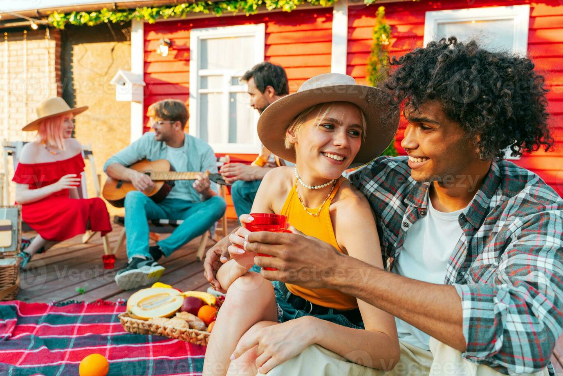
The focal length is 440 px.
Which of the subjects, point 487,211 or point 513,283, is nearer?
point 513,283

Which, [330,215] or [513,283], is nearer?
[513,283]

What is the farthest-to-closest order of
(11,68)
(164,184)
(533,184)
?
1. (11,68)
2. (164,184)
3. (533,184)

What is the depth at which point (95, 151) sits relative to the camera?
7.32 metres

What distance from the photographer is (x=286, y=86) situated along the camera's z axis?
13.1 feet

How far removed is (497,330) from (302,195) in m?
0.94

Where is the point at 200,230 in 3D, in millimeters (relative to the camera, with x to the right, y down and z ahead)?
(-756, 395, 4134)

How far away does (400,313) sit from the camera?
1122 millimetres

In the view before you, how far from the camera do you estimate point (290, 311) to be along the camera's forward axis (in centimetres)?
173

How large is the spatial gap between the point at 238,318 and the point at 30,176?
11.1ft

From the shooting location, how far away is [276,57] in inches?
252

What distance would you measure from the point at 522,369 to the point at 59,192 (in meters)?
4.10

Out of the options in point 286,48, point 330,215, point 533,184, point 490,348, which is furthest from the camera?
point 286,48

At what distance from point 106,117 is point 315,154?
20.9ft

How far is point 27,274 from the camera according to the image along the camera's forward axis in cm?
373

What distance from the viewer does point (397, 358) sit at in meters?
1.35

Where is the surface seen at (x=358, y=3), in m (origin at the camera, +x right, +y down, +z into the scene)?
(1.02, -2.43, 5.91)

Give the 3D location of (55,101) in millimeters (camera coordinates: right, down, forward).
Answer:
(-2206, -843, 4314)

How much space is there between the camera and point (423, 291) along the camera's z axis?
1096 mm

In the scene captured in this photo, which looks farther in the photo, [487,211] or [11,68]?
[11,68]

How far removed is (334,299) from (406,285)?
544 millimetres

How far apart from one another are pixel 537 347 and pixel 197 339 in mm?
1789

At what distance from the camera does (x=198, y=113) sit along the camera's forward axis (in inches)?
268
